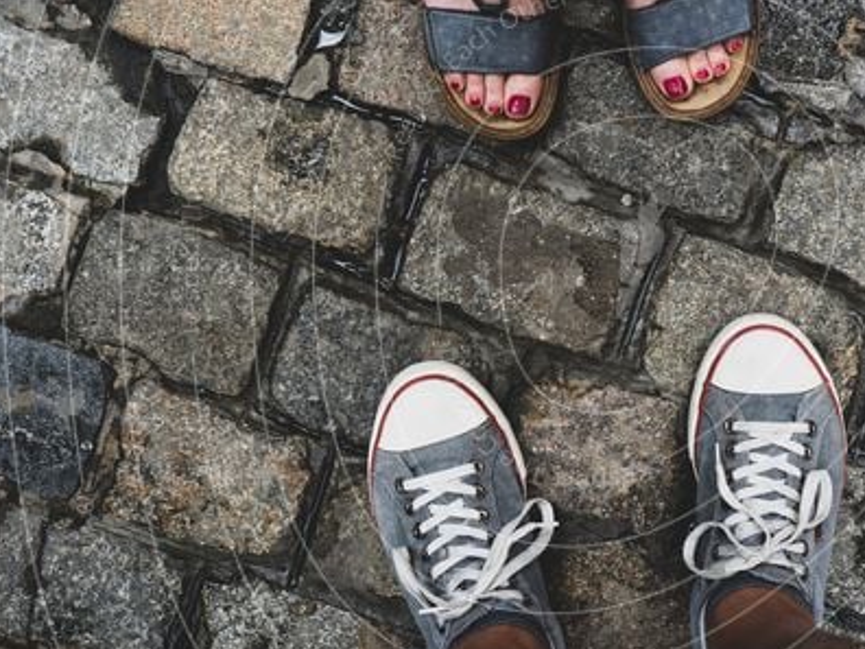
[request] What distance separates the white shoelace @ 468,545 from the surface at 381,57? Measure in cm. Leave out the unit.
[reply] 33.9
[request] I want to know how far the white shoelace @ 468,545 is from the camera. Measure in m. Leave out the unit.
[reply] 1.004
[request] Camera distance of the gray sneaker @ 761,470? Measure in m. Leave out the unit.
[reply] 1.002
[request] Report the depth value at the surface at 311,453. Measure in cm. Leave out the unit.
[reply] 100.6
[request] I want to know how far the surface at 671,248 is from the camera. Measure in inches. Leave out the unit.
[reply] 39.5
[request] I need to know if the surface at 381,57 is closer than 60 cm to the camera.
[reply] No.
